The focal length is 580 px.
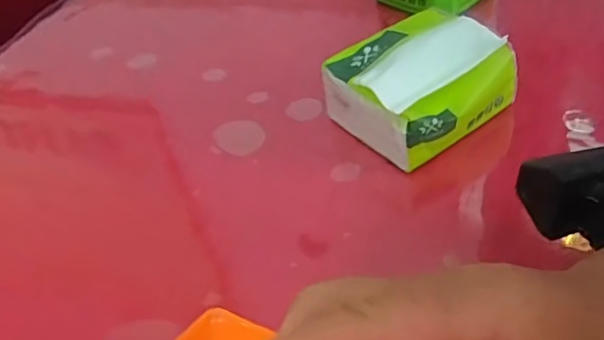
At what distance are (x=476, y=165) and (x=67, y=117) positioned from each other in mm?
311

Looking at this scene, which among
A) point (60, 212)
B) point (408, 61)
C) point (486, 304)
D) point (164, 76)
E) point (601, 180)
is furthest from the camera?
point (164, 76)

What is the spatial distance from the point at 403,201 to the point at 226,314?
0.168 meters

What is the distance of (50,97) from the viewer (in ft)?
1.643

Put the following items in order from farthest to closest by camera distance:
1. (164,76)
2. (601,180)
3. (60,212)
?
(164,76) → (60,212) → (601,180)

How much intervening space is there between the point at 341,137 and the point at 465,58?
10.1cm

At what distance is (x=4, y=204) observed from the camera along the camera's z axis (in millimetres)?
425

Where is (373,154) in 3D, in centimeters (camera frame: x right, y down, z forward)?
(4.9, -1.0, 38.1)

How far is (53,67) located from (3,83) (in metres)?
0.039

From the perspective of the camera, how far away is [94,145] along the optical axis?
1.463 feet

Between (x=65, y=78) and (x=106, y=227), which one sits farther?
(x=65, y=78)

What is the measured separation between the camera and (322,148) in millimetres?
399

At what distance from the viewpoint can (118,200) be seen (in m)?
0.404

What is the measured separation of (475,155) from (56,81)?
1.152 feet

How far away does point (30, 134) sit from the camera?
46.8cm

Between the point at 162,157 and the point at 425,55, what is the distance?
0.193 meters

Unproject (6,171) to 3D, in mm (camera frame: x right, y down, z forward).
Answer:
(-203, 1, 446)

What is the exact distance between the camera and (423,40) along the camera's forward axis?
0.376 metres

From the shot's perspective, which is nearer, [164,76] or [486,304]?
[486,304]

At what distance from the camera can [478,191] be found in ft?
1.254

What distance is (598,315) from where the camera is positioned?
0.527 ft

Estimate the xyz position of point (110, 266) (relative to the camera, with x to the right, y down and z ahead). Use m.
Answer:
(-0.115, 0.059, 0.382)
